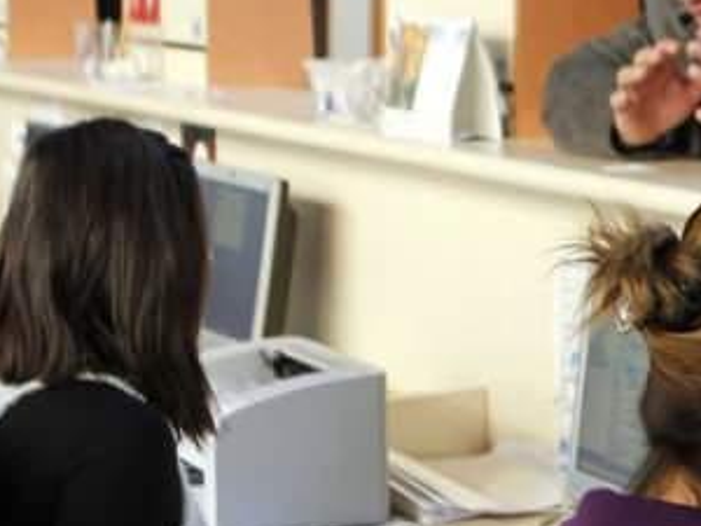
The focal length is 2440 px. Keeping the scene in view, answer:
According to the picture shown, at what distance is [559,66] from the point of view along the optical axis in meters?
3.07

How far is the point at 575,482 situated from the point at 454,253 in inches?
24.6

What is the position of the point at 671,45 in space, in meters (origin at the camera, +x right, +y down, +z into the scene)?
(0.37, -0.25, 2.85)

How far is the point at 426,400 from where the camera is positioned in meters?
3.11

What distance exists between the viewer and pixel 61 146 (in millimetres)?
2333

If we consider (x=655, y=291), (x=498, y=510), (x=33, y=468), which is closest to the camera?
(x=655, y=291)

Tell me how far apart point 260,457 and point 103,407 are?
55 cm

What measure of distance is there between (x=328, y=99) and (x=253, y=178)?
16cm

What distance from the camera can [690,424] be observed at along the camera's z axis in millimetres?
1598

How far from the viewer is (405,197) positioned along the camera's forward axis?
11.0 ft

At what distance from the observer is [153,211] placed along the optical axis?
7.61ft

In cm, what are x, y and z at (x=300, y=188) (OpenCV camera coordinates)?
(-7, -11, 364)

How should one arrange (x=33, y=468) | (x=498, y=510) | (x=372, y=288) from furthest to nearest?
(x=372, y=288) > (x=498, y=510) > (x=33, y=468)

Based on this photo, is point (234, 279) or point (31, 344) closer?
point (31, 344)

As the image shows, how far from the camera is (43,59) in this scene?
16.2ft

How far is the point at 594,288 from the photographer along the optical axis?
1.66 m

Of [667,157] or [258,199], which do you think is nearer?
[667,157]

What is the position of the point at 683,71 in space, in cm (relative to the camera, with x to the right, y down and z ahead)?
(38, -22, 282)

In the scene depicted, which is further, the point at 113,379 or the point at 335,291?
the point at 335,291

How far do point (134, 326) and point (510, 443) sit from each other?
93 cm

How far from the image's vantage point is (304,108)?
366cm

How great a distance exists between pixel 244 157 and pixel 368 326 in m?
0.47

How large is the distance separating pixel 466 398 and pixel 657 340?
5.11ft
